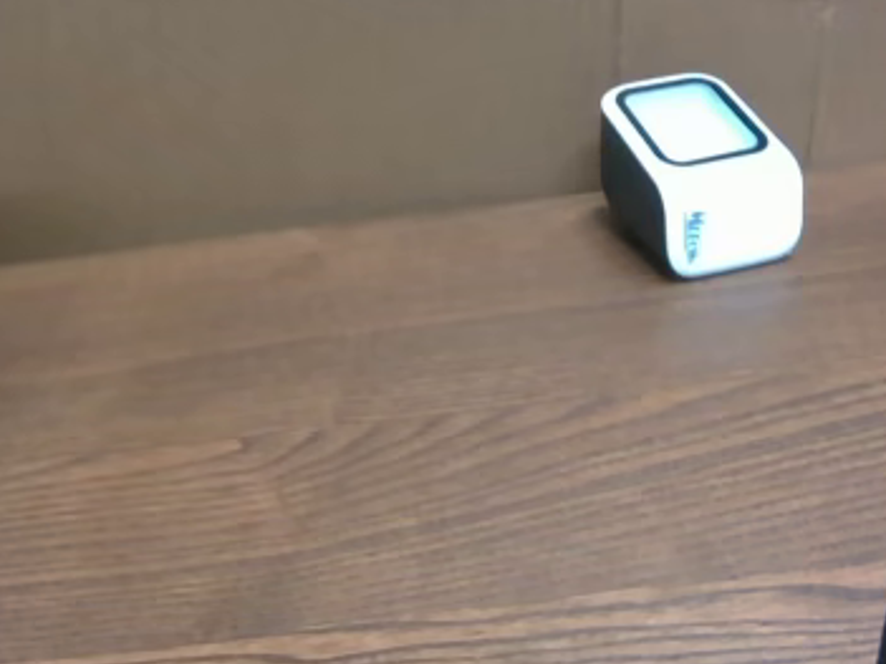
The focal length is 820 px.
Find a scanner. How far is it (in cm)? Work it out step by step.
Location: (700, 172)
Edge pixels: (605, 192), (793, 154)
Apparent span = sqrt((793 - 605)^2 + (192 - 154)^2) = 192 px
Real span ≈ 11.5 cm
Depth = focal length * real span / apparent span = 820 * 11.5 / 192 = 49.1 cm
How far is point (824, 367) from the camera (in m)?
0.405
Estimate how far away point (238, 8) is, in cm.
56.1
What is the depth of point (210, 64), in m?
0.580
